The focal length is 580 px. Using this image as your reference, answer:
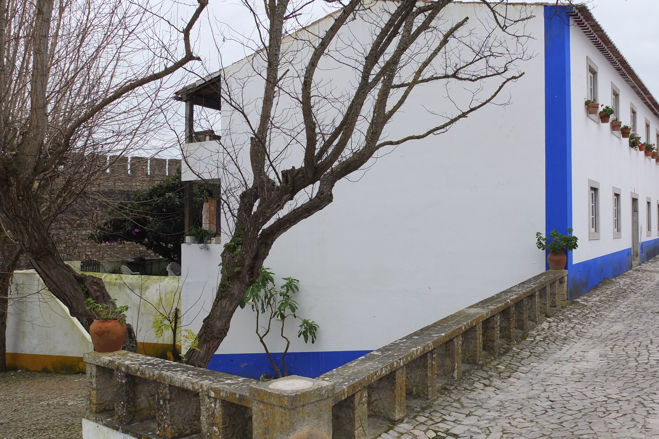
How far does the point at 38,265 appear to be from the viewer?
6022 mm

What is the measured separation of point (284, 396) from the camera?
3.29 meters

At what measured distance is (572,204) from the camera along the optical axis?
10.6m

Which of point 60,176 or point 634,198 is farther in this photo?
point 634,198

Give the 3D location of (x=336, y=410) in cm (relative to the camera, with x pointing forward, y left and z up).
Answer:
(406, -5, -133)

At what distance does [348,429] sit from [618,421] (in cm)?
213

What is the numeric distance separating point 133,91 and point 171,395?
4611 mm

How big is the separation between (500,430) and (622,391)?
153 centimetres

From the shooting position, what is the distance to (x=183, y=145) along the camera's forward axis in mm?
12792

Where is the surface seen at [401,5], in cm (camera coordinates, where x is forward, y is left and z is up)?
(583, -72, 213)

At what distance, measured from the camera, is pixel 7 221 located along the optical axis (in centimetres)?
554

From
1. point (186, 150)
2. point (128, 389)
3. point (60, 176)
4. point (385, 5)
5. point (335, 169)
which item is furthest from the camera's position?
point (186, 150)

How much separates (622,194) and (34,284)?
49.1 feet

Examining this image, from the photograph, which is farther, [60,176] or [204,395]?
[60,176]

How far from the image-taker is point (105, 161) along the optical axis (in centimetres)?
783

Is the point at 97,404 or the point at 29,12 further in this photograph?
the point at 29,12

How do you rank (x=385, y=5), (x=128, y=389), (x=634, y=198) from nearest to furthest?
(x=128, y=389), (x=385, y=5), (x=634, y=198)

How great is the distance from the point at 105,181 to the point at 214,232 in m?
3.92

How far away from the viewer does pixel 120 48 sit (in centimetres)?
728

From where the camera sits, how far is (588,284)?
1149cm

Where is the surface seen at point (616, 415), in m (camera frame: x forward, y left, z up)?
(4.55, -2.26, -1.55)

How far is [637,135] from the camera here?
16.2 metres

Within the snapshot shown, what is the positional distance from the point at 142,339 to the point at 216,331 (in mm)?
9411
